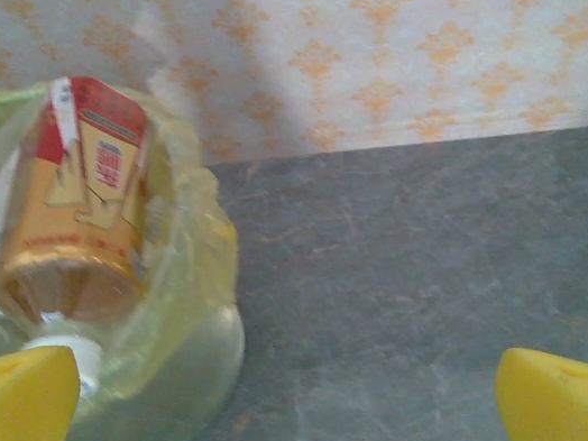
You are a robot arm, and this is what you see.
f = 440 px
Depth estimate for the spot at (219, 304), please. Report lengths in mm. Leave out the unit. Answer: 277
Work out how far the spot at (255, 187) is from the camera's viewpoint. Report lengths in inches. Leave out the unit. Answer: 23.7
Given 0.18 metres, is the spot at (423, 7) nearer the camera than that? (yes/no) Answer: No
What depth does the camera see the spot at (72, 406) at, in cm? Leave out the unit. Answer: 9.4
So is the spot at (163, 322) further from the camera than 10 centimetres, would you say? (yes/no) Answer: Yes
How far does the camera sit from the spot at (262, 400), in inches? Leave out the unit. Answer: 18.2
